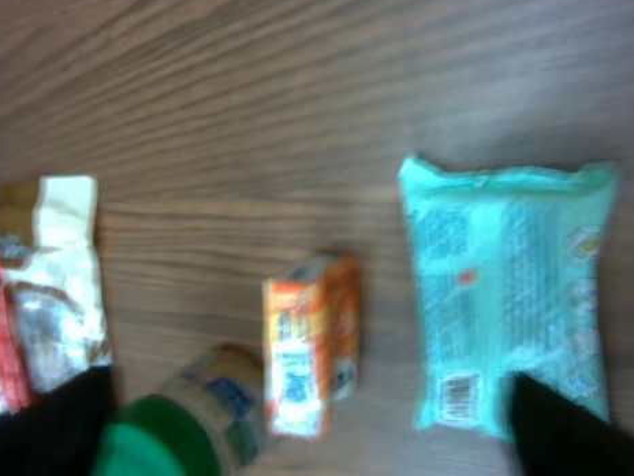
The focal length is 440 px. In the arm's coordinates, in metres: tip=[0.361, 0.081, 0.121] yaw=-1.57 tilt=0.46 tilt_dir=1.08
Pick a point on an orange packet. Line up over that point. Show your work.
Orange packet: at (310, 297)
Spot straight below the gripper: (412, 262)
Error right in the image ~ -0.036 m
Error up in the image ~ -0.013 m
Image right, in the arm's axes = (cos(yaw), sin(yaw)) = (cos(-1.57), sin(-1.57)) = (0.001, -1.000)
Image up, in the arm's axes = (-sin(yaw), cos(yaw)) = (1.000, 0.001)
Move = error right * image right + error up * image up = -0.036 * (0.001, -1.000) + (-0.013) * (1.000, 0.001) = (-0.013, 0.036) m
Target = tip + move = (0.361, 0.081) + (-0.013, 0.036) = (0.348, 0.117) m
Distance to move = sqrt((-0.013)**2 + 0.036**2) = 0.038 m
Lined up before the move (within 0.02 m)? 0.038 >= 0.02, so no
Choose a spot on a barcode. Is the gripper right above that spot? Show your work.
Barcode: at (459, 386)
Spot straight below the gripper: (412, 262)
Error right in the image ~ 0.023 m
Error up in the image ~ -0.053 m
Image right, in the arm's axes = (cos(yaw), sin(yaw)) = (cos(-1.57), sin(-1.57)) = (0.001, -1.000)
Image up, in the arm's axes = (-sin(yaw), cos(yaw)) = (1.000, 0.001)
Move = error right * image right + error up * image up = 0.023 * (0.001, -1.000) + (-0.053) * (1.000, 0.001) = (-0.053, -0.023) m
Target = tip + move = (0.361, 0.081) + (-0.053, -0.023) = (0.308, 0.058) m
Distance to move = sqrt((-0.053)**2 + (-0.023)**2) = 0.058 m
Lined up (within 0.02 m)? 0.058 >= 0.02, so no
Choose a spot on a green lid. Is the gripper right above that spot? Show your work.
Green lid: at (156, 442)
Spot straight below the gripper: (412, 262)
Error right in the image ~ -0.096 m
Error up in the image ~ -0.079 m
Image right, in the arm's axes = (cos(yaw), sin(yaw)) = (cos(-1.57), sin(-1.57)) = (0.001, -1.000)
Image up, in the arm's axes = (-sin(yaw), cos(yaw)) = (1.000, 0.001)
Move = error right * image right + error up * image up = -0.096 * (0.001, -1.000) + (-0.079) * (1.000, 0.001) = (-0.079, 0.096) m
Target = tip + move = (0.361, 0.081) + (-0.079, 0.096) = (0.282, 0.177) m
Distance to move = sqrt((-0.079)**2 + 0.096**2) = 0.124 m
Lined up (within 0.02 m)? 0.124 >= 0.02, so no
